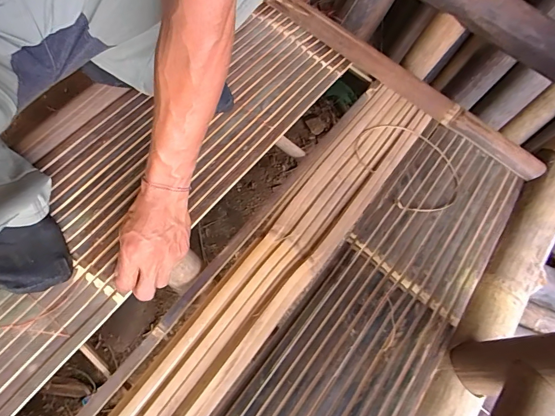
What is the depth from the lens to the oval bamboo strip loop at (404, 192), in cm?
59.0
